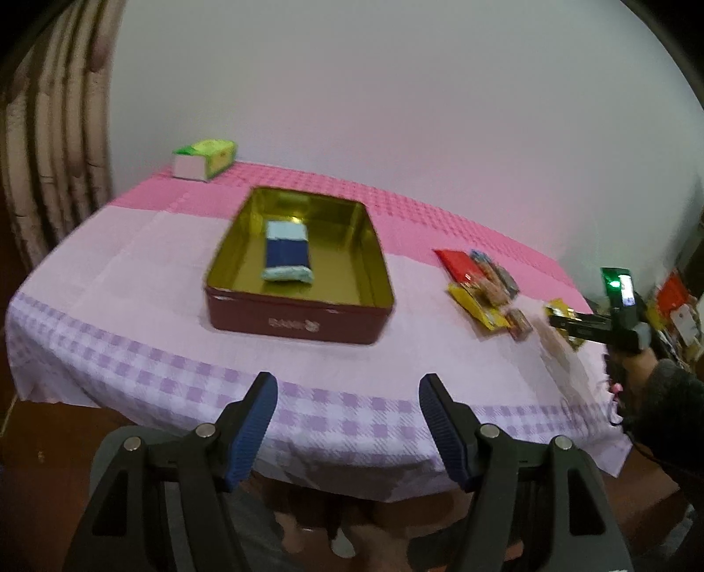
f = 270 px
What's the distance to the point at x=227, y=355 from the camera position? Reply in plain English.
The depth of the point at x=227, y=355 is 22.2 centimeters.

What's the distance to the point at x=192, y=131 from the camera position? Reply in plain English.
The depth of the point at x=192, y=131 is 51.4 centimeters.

What's the distance to the point at x=278, y=339 from the camera position? Reply in plain English.
The depth of the point at x=278, y=339 is 24.9 centimeters.

What's the distance to the point at x=290, y=477 from the camera position? Reply in plain English.
The depth of the point at x=290, y=477 is 20.6 centimeters.

What's the distance to the point at x=468, y=326 from the camera position? Reply in plain English.
The depth of the point at x=468, y=326 is 33.4 centimeters.

What's the distance to the point at x=549, y=309 from the camera position? Reply in plain English.
The depth of the point at x=549, y=309 is 35.6 centimeters.

